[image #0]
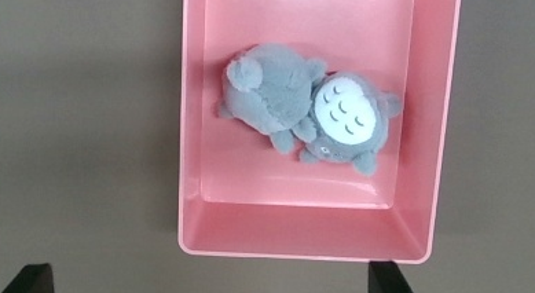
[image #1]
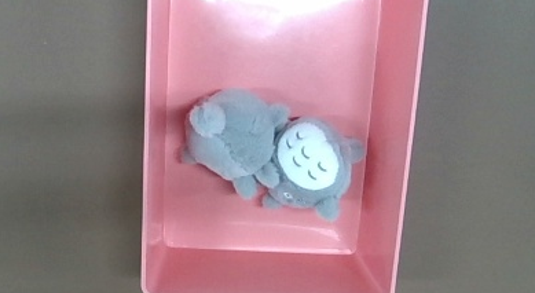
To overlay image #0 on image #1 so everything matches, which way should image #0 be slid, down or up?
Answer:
down
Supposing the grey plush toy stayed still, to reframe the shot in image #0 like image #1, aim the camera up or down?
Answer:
up
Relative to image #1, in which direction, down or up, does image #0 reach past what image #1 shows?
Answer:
down
